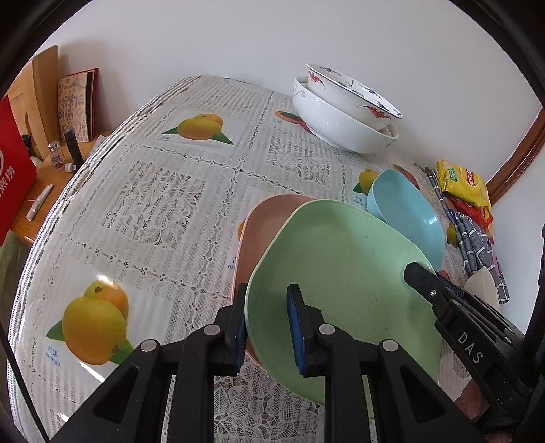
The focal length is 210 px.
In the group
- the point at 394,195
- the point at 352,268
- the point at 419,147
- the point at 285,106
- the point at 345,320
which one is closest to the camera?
the point at 345,320

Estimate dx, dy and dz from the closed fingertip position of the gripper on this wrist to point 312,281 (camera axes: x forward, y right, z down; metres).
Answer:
(0.010, 0.030, -0.005)

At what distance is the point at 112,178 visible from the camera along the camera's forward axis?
0.16 meters

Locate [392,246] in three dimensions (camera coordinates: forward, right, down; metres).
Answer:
(0.157, 0.106, 0.007)

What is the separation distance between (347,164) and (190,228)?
233mm

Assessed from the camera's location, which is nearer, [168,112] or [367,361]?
[367,361]

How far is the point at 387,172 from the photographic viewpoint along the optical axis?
25.3 centimetres

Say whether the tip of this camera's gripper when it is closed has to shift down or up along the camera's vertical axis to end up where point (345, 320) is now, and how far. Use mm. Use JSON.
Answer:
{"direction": "down", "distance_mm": 24}

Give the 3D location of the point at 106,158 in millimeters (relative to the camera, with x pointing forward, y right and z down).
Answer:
(165, -177, -86)

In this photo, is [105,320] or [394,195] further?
[394,195]

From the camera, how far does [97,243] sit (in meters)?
0.12

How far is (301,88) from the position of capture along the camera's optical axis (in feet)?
0.79

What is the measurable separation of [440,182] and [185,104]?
569 mm

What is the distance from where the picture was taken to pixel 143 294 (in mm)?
122

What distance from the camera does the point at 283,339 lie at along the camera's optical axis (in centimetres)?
10.9

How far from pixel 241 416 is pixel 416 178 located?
515 millimetres

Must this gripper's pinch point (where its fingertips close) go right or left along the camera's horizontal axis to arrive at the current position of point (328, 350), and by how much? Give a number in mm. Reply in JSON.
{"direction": "right", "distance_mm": 23}

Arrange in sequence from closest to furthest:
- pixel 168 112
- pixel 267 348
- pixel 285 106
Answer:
pixel 267 348, pixel 168 112, pixel 285 106

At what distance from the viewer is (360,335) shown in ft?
0.42

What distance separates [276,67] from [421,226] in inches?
15.78

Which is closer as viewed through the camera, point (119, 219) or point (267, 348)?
point (267, 348)

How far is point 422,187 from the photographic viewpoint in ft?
1.20

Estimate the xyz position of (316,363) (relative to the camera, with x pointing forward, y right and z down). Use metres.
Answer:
(0.066, 0.017, 0.046)

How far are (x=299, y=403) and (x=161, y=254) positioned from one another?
14.8 cm

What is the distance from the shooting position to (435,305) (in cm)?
10.6

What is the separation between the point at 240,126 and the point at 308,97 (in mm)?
102

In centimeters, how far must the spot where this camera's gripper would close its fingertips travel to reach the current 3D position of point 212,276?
4.4
